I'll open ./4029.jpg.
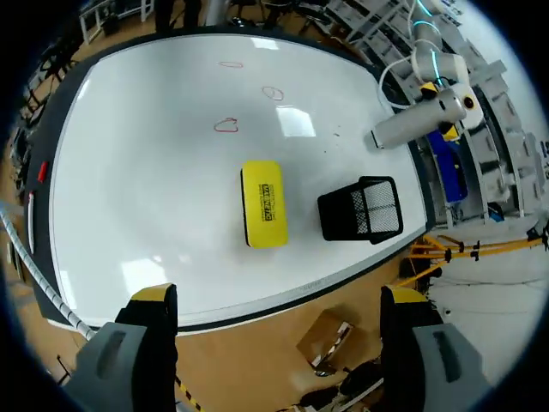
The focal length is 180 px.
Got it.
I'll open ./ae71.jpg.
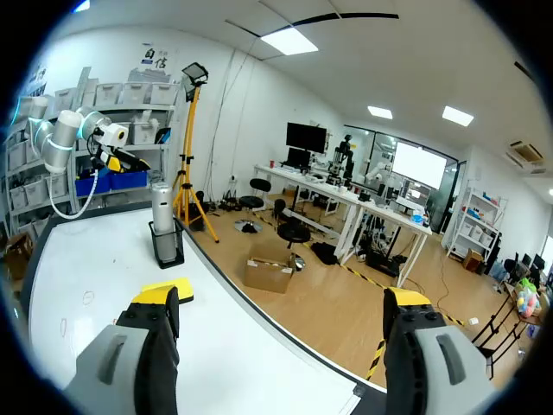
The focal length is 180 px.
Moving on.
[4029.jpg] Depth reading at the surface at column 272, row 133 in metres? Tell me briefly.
0.269 meters from the camera.
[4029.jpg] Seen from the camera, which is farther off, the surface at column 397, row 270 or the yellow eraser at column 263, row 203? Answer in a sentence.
The surface at column 397, row 270 is the farther one.
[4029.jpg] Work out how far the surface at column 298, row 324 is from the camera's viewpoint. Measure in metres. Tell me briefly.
About 1.023 meters from the camera.
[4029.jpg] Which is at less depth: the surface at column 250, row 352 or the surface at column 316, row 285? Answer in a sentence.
That's the surface at column 316, row 285.
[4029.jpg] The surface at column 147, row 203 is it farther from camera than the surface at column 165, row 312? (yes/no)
yes
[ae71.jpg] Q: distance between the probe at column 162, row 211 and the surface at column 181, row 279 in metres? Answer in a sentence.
It's about 0.156 meters.
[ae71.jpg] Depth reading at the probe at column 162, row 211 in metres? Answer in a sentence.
That's 0.346 meters.
